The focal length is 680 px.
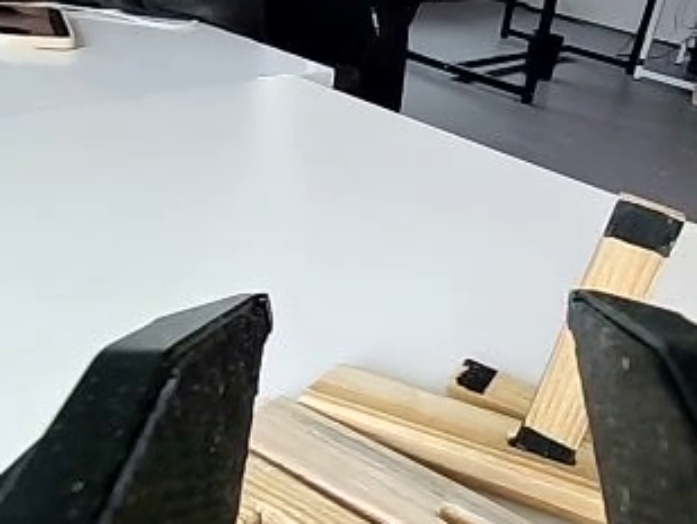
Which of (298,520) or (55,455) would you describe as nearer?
(55,455)

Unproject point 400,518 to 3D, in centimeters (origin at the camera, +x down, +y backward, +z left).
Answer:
(9.6, -25.6, -2.0)

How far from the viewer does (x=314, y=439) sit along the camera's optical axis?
29.7cm

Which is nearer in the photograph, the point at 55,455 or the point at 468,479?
the point at 55,455

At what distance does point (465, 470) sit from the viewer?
0.289 meters

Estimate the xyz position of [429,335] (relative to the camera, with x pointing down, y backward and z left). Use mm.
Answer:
(47, -428, -52)

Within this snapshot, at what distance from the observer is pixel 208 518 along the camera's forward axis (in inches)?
3.06

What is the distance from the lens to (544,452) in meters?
0.294

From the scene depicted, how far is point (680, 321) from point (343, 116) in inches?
29.33

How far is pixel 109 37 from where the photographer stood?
0.940 m

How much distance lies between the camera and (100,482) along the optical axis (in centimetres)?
6.0

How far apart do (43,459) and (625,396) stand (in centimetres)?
6.1

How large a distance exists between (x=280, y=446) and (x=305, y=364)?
9.8cm

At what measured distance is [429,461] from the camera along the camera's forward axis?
0.975 ft

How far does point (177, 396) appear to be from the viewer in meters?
0.071

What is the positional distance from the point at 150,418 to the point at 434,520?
0.703ft

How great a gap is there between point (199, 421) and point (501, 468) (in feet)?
0.776

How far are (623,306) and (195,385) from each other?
0.177 ft

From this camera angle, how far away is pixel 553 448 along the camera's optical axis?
292mm

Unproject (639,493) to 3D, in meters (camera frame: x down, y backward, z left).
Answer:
(0.025, -0.073, -0.032)
